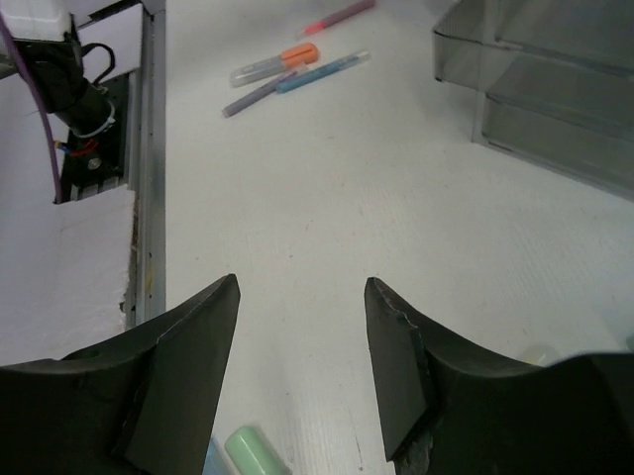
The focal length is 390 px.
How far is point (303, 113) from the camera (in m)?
0.45
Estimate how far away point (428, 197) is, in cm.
35.9
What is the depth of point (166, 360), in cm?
8.1
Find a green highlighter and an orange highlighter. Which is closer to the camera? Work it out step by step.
Green highlighter: pixel (248, 447), depth ≈ 29.4 cm
Orange highlighter: pixel (304, 53), depth ≈ 48.3 cm
Depths: 29.4 < 48.3
Closer to the camera: green highlighter
